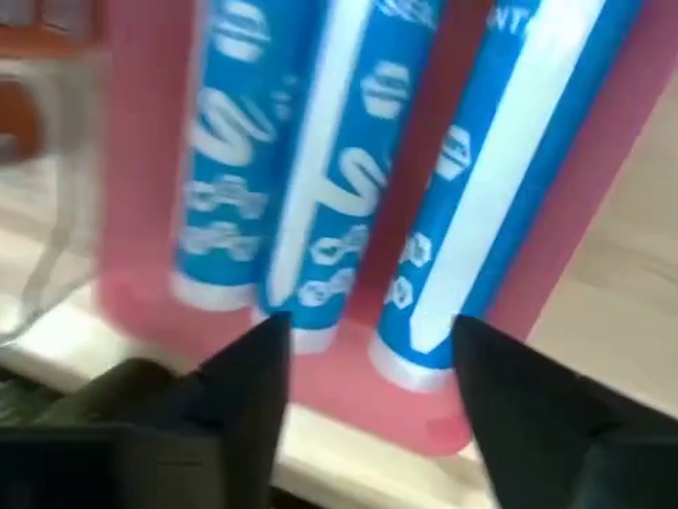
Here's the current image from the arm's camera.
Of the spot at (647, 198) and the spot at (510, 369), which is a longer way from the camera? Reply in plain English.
The spot at (647, 198) is further.
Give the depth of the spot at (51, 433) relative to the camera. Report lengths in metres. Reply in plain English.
Around 0.034 metres.
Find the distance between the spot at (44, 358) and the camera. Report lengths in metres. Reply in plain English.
That's 0.367 metres.
